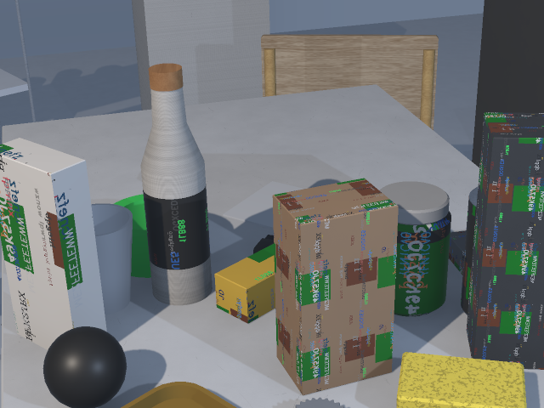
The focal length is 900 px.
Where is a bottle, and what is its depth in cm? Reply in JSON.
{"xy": [175, 196], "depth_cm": 82.8}
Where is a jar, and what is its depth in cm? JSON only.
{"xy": [420, 246], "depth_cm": 81.2}
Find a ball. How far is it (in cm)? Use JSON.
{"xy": [84, 367], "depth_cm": 70.1}
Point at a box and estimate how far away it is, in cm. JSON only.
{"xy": [48, 241], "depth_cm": 74.7}
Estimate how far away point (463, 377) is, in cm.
72.1
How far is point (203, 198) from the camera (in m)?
0.85
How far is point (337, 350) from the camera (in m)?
0.74
